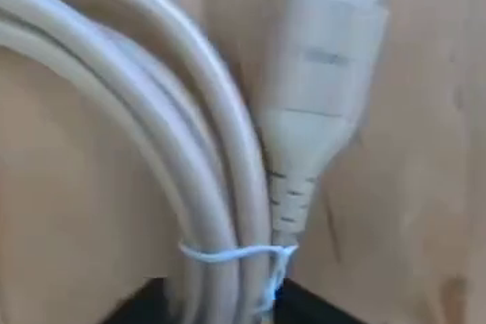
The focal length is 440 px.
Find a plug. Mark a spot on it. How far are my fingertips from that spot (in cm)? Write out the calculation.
Where the fingertips would meet: at (226, 294), depth ~ 10.9 cm
Plug: at (335, 15), depth ~ 7.4 cm
Ahead = object depth - fingertip depth = 7.4 - 10.9 = -3.5 cm
Right of the fingertips ~ 1.5 cm
Down from the fingertips ~ -5.3 cm
Straight-line distance = sqrt(ahead**2 + right**2 + down**2) = sqrt((-3.5)**2 + 1.5**2 + (-5.3)**2) = 6.5 cm
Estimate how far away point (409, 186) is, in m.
0.09
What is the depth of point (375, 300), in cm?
9.9
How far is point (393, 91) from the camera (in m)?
0.09
